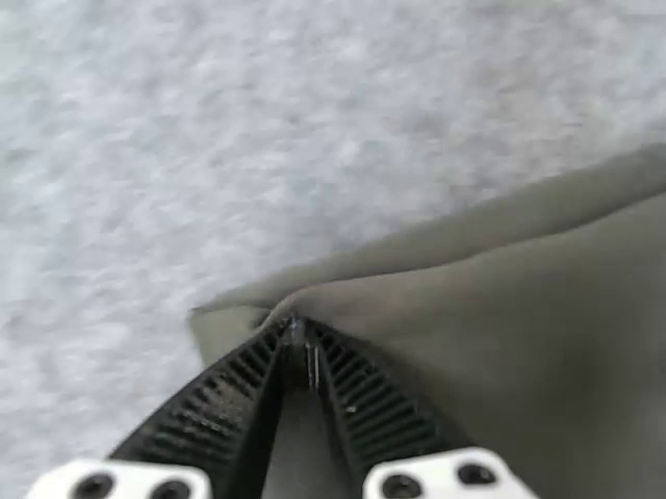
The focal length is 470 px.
The depth at the spot at pixel (476, 28) is 11.9 cm.
The distance from the spot at pixel (431, 480) to the spot at pixel (464, 220) is 6.8 cm.
In this image, the depth of the spot at pixel (309, 291) is roughly 11.9 cm.
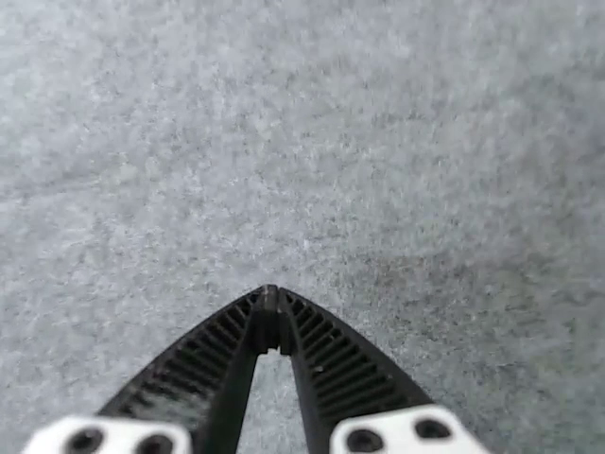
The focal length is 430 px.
The depth at the spot at pixel (515, 186) is 16.9 cm.
The distance from the spot at pixel (148, 145) to the spot at pixel (582, 382) is 20.7 cm.
In this image, the depth of the spot at pixel (462, 59) is roughly 19.3 cm.
